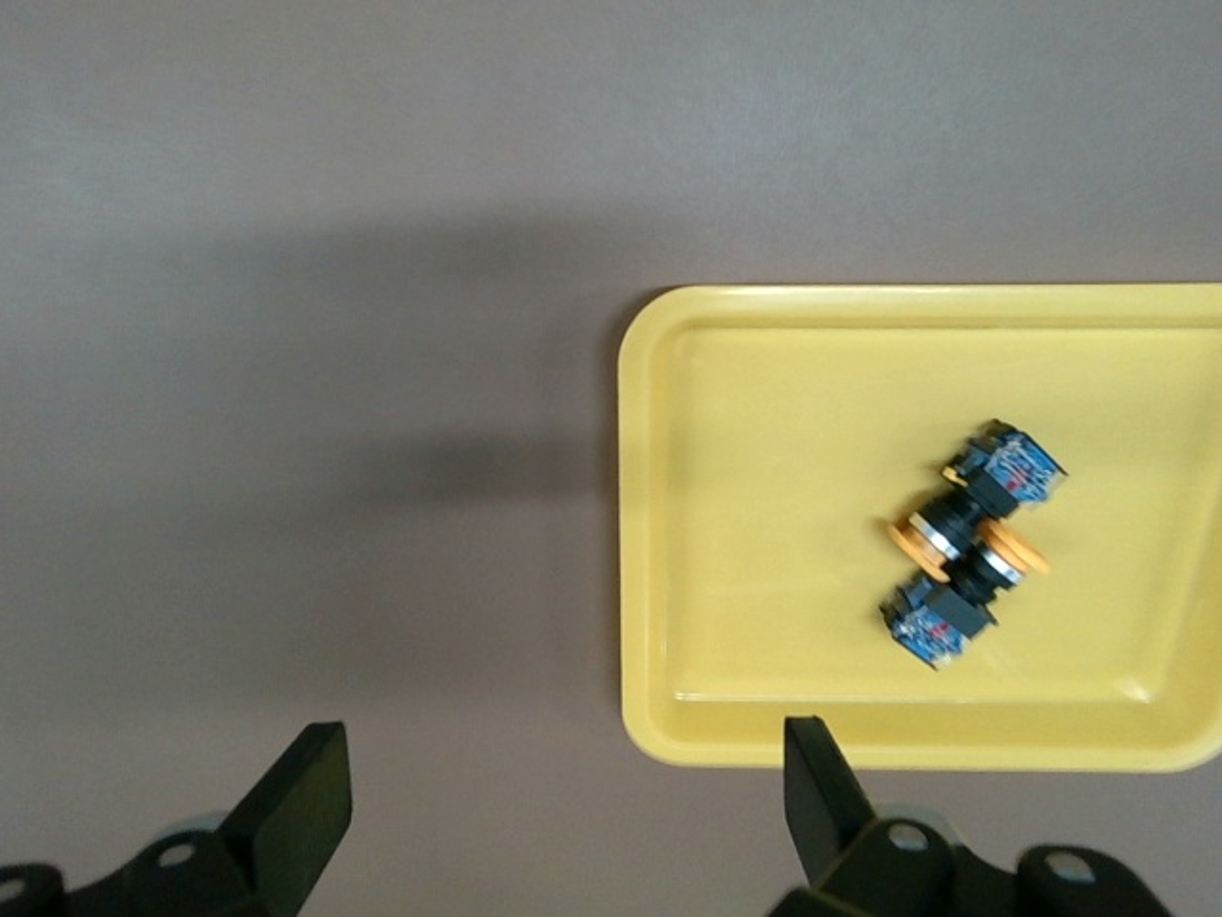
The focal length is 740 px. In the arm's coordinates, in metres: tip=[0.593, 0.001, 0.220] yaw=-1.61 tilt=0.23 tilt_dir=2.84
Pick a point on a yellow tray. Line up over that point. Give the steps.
Yellow tray: pixel (764, 575)
Going straight down, the gripper lands at: (615, 431)
Error right in the picture ≈ 0.080 m
Error up in the picture ≈ -0.083 m
Picture right, in the arm's axes = (cos(yaw), sin(yaw)) = (cos(-1.61), sin(-1.61)) = (-0.039, -0.999)
Picture up, in the arm's axes = (-sin(yaw), cos(yaw)) = (0.999, -0.039)
Move = error right × picture right + error up × picture up = 0.080 × (-0.039, -0.999) + (-0.083) × (0.999, -0.039) = (-0.086, -0.077) m
Target = tip + move = (0.593, 0.001) + (-0.086, -0.077) = (0.507, -0.076) m
Length of the move = √((-0.086)² + (-0.077)²) = 0.115 m
Lined up before the move (within 0.02 m)? 0.115 ≥ 0.02, so no
